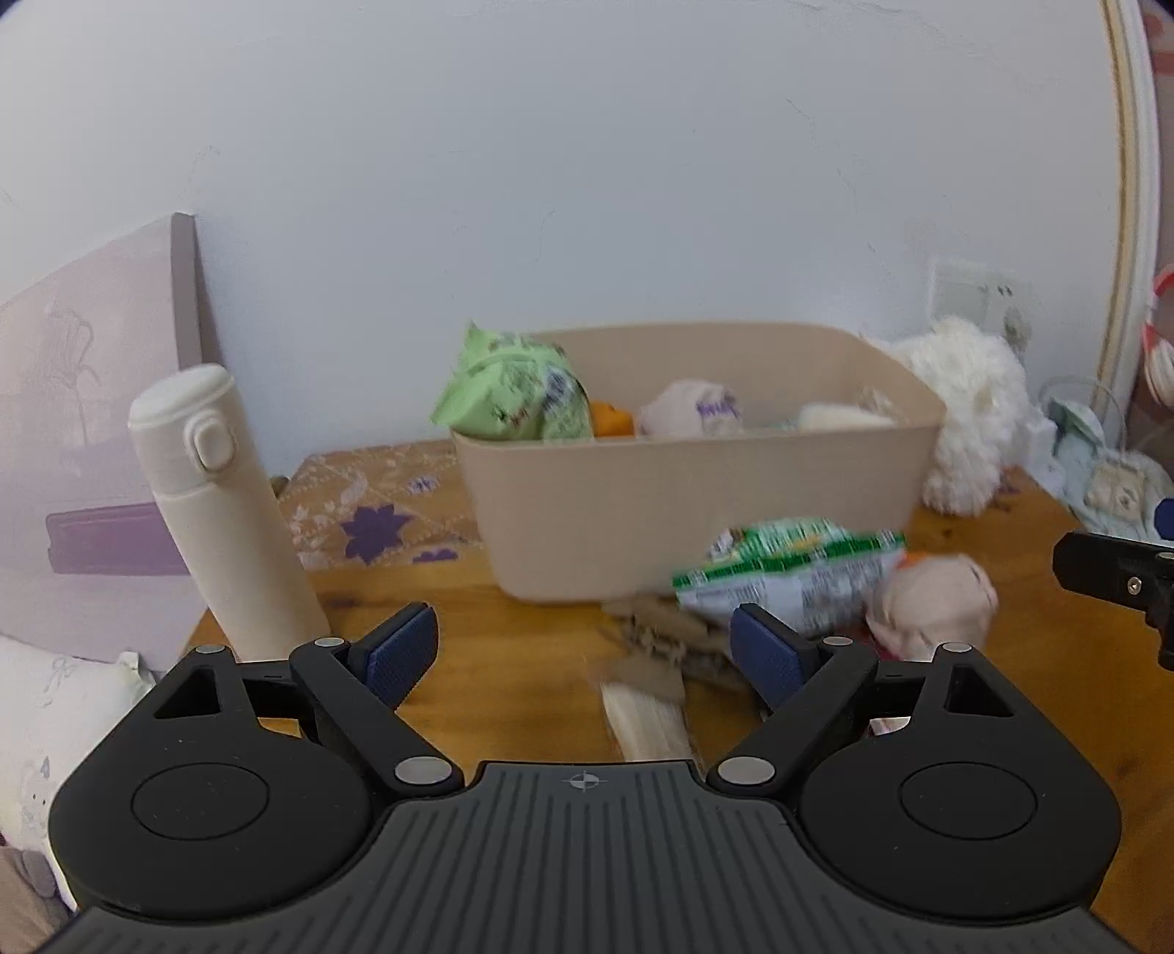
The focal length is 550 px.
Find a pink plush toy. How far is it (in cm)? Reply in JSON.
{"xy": [932, 602], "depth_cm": 21.8}
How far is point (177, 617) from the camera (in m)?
0.52
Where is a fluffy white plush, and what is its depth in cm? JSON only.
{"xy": [961, 412], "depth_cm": 33.3}
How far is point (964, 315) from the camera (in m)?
0.50
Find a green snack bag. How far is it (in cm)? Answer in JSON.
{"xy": [513, 390], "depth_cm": 28.2}
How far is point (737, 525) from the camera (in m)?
0.28
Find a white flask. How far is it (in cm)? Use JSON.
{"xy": [220, 507], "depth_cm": 21.7}
